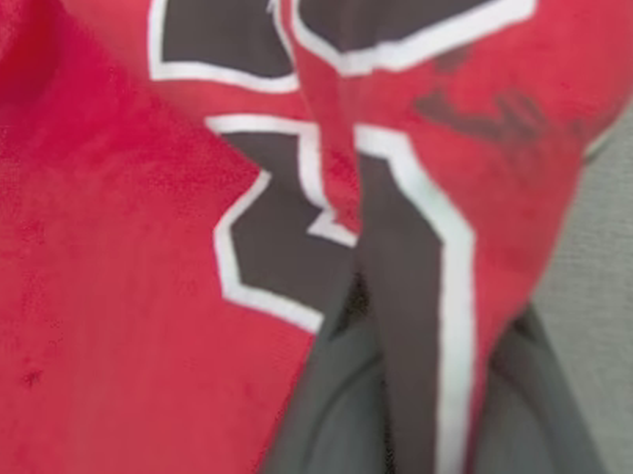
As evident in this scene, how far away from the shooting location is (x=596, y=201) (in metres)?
0.221

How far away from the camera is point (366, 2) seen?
0.082 metres

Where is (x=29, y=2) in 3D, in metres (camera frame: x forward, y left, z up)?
(0.160, 0.058, 0.048)

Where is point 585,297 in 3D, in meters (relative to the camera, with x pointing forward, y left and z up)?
(0.215, -0.077, -0.018)

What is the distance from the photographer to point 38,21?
16.4 centimetres

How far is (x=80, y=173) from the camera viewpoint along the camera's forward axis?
0.172 metres

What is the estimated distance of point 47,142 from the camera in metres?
0.175

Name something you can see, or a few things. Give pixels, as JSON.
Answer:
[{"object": "garment", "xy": [77, 245]}]

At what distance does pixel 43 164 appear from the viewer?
6.87 inches

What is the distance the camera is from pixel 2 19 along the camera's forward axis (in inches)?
6.33

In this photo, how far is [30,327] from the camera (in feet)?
0.551
